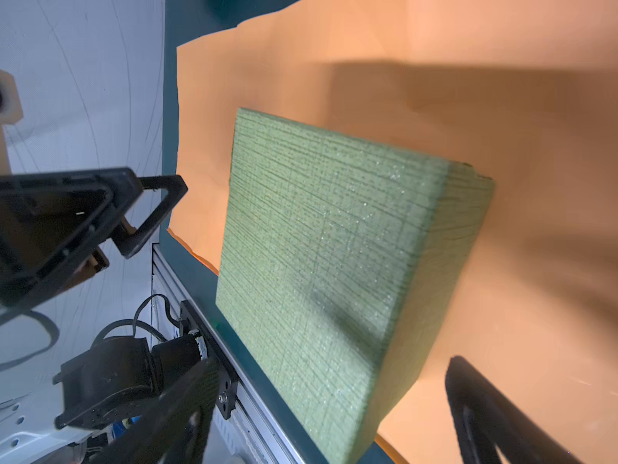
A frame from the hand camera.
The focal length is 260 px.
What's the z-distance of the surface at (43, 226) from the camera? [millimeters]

149 millimeters

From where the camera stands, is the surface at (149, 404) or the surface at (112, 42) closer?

the surface at (149, 404)

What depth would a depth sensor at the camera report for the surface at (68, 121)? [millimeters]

488 millimeters

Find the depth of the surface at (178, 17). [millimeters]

457 millimeters

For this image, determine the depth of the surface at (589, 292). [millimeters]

101 millimeters

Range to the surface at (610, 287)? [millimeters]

97 millimeters

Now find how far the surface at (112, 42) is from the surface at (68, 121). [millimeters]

154 millimeters

